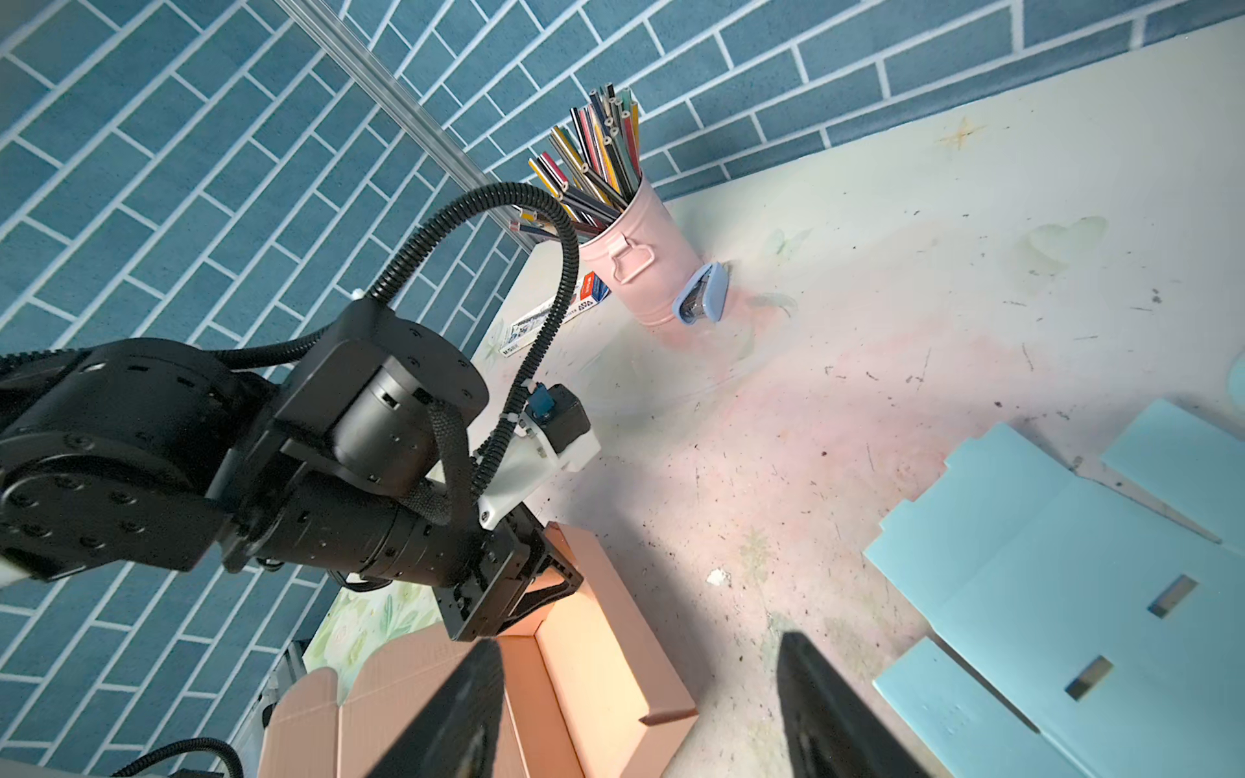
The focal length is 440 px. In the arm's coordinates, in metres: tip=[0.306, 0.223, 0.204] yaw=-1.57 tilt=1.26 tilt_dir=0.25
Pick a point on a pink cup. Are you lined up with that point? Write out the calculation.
Pink cup: pixel (642, 255)
Spot straight below the gripper: (869, 739)
Gap right in the image ≈ -0.061 m
Gap up in the image ≈ 0.343 m
Image right, in the arm's axes = (cos(yaw), sin(yaw)) = (cos(-1.57), sin(-1.57)) = (0.001, -1.000)
Image up, in the arm's axes = (-sin(yaw), cos(yaw)) = (1.000, 0.001)
Move = gap right · image right + gap up · image up = -0.061 · (0.001, -1.000) + 0.343 · (1.000, 0.001) = (0.343, 0.061) m
Target = tip + move = (0.306, 0.223) + (0.343, 0.061) = (0.649, 0.284) m
Length of the move = √(0.343² + 0.061²) = 0.348 m
Lined up (within 0.02 m)? 0.348 ≥ 0.02, so no
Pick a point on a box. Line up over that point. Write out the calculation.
Box: pixel (598, 711)
Spot straight below the gripper: (869, 739)
Gap right in the image ≈ -0.159 m
Gap up in the image ≈ 0.023 m
Image right, in the arm's axes = (cos(yaw), sin(yaw)) = (cos(-1.57), sin(-1.57)) = (0.001, -1.000)
Image up, in the arm's axes = (-sin(yaw), cos(yaw)) = (1.000, 0.001)
Move = gap right · image right + gap up · image up = -0.159 · (0.001, -1.000) + 0.023 · (1.000, 0.001) = (0.023, 0.159) m
Target = tip + move = (0.306, 0.223) + (0.023, 0.159) = (0.329, 0.382) m
Length of the move = √(0.023² + 0.159²) = 0.161 m
Already lined up (within 0.02 m)? 0.161 ≥ 0.02, so no
